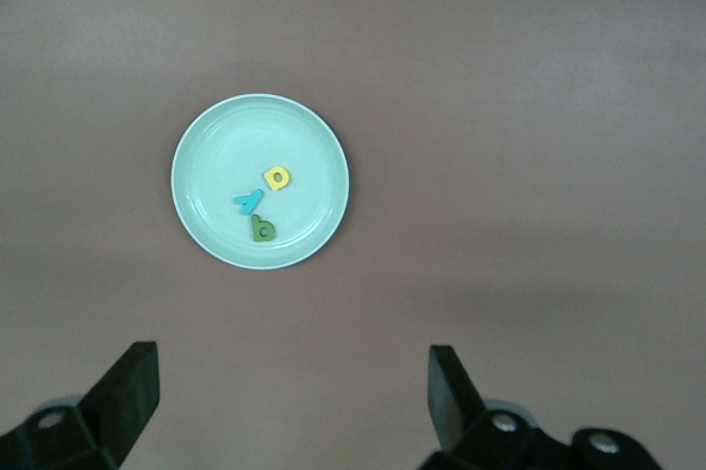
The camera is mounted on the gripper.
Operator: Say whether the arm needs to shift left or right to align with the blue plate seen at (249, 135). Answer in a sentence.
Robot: In this image, the blue plate seen at (249, 135) sits on the gripper's left.
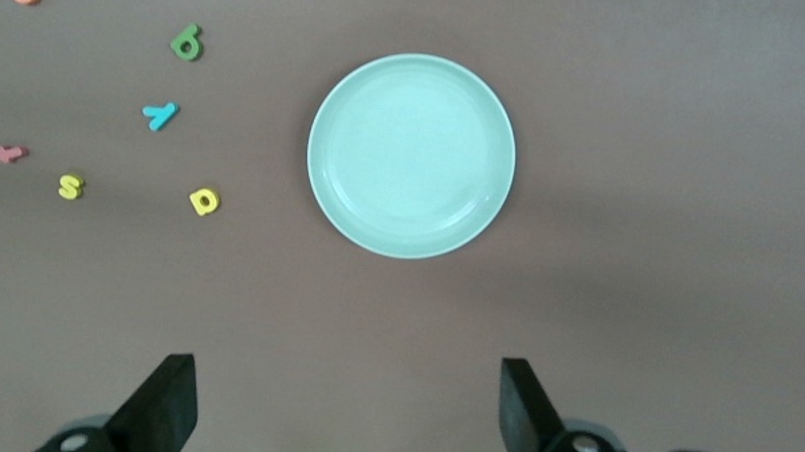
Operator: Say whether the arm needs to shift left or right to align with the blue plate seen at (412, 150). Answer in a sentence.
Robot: In this image, the blue plate sits on the gripper's right.
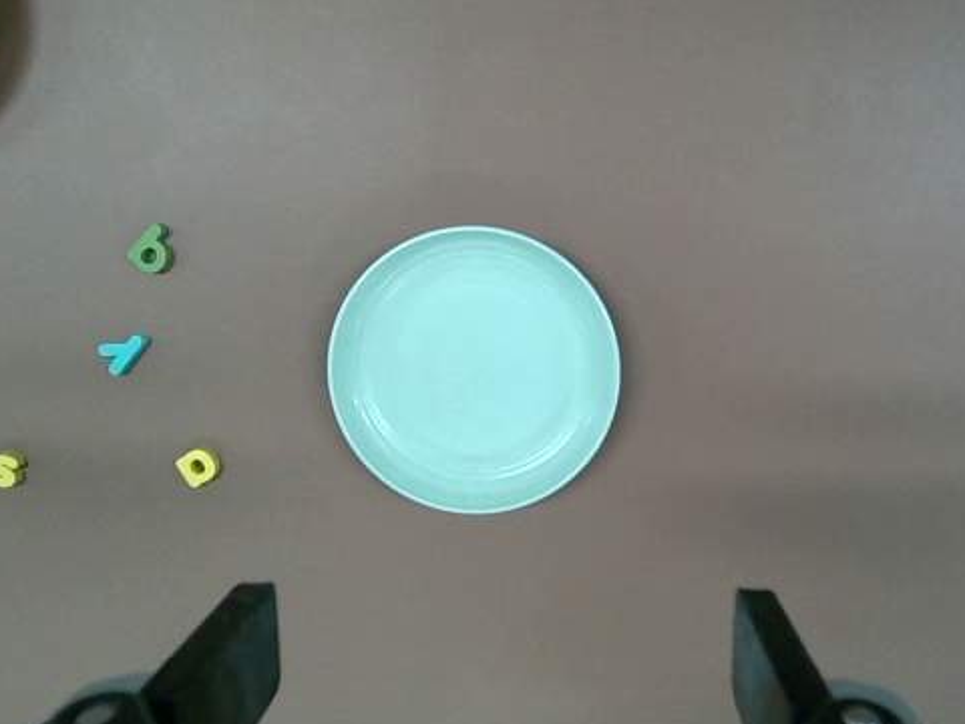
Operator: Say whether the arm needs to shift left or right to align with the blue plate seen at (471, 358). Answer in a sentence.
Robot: In this image, the blue plate sits on the gripper's left.
